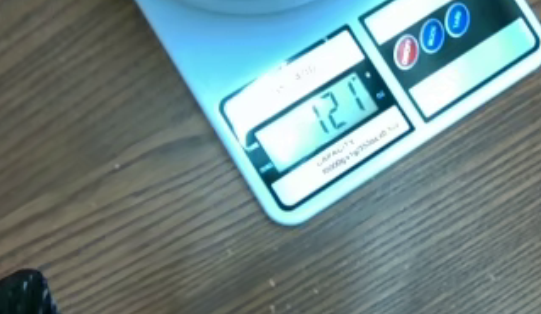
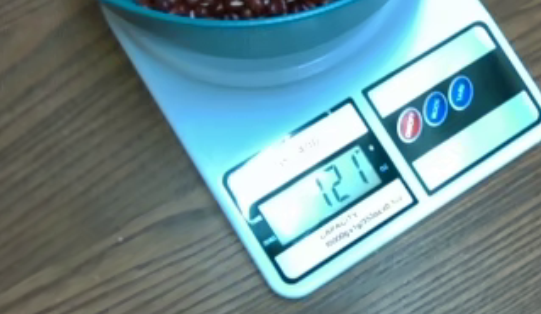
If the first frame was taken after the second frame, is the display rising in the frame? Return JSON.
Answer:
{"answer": "yes"}
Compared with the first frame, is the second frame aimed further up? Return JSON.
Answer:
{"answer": "yes"}
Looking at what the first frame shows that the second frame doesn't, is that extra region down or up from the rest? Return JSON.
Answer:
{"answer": "down"}
